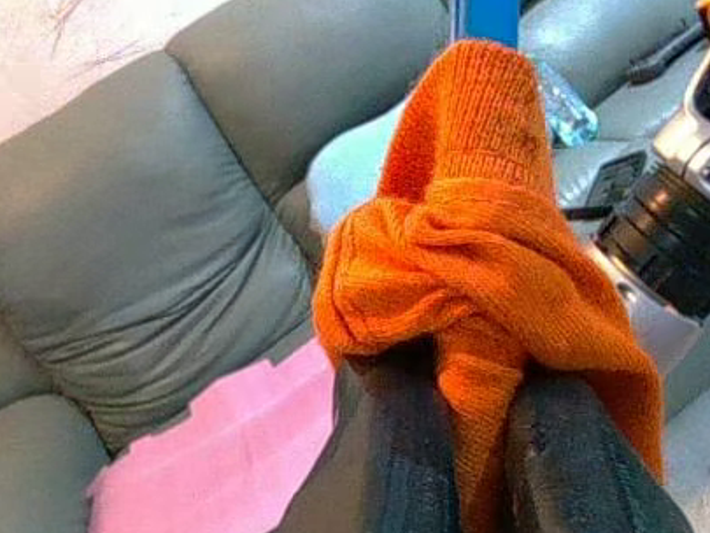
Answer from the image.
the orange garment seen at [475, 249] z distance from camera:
3.1 inches
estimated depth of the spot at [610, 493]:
2.4 inches
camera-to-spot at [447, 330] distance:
3.1 inches
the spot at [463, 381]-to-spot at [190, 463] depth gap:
35.9 inches
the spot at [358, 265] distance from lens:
3.4 inches
